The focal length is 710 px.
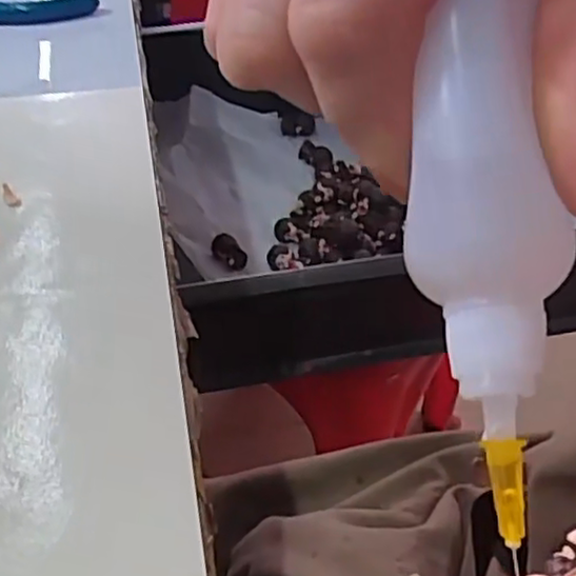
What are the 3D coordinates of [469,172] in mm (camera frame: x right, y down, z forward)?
(28, -18, 118)

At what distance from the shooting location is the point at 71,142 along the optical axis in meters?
0.314

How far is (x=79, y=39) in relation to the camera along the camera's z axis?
0.377 metres

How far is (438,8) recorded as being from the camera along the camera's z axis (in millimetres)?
120

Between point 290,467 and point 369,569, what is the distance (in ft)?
0.420

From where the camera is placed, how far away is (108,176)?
302 mm

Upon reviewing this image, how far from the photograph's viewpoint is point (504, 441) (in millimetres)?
123

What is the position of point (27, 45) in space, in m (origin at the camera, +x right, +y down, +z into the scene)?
(-0.134, -0.124, 0.370)

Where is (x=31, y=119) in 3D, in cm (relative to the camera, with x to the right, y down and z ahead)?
(-11.7, -7.6, 32.4)

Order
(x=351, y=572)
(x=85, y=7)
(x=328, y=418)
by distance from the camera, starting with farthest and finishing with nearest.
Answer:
1. (x=328, y=418)
2. (x=85, y=7)
3. (x=351, y=572)

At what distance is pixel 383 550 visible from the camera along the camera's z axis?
27.9cm

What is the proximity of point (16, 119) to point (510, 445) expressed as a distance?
0.277 meters

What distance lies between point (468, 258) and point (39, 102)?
10.77 inches

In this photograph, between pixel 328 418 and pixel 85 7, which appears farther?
pixel 328 418

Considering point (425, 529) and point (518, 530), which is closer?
point (518, 530)

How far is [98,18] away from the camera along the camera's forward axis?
0.389m

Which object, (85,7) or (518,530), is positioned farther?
(85,7)

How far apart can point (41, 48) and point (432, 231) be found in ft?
1.016

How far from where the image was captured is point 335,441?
2.240 feet

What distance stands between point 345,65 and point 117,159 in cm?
20.8

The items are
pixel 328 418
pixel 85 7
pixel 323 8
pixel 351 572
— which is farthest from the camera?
pixel 328 418

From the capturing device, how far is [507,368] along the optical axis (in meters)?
0.122
